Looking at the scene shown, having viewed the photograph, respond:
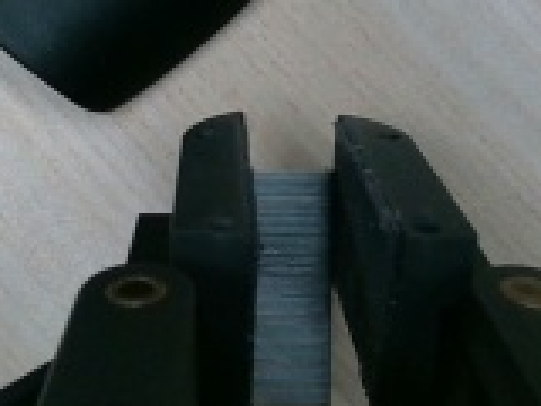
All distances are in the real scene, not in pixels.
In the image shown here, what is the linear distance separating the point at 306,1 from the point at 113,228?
0.163 ft

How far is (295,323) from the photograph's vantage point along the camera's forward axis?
0.096 metres

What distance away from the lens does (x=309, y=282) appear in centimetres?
9.5

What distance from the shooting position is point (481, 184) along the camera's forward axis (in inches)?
4.81

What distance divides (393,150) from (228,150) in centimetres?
2.0

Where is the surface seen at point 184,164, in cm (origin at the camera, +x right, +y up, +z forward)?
(-1.0, 0.5, 8.5)

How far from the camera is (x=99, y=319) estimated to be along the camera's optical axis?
0.067 meters

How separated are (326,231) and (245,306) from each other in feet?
0.071

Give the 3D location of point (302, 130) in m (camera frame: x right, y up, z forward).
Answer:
(0.005, 0.012, 0.122)

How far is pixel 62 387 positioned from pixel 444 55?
0.086m

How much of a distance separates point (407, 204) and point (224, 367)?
0.084 feet

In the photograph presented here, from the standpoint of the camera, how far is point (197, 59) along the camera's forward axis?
4.76 inches

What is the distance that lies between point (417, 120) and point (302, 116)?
1.9 centimetres

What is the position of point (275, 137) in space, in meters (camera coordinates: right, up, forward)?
(0.001, 0.011, 0.122)

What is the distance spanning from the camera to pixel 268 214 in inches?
3.75

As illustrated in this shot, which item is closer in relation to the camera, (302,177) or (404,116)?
(302,177)

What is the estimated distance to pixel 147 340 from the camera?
0.065m

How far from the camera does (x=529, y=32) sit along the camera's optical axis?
12.0cm

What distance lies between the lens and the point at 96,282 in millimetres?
72

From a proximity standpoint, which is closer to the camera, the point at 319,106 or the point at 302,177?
the point at 302,177

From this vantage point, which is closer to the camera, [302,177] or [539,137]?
[302,177]
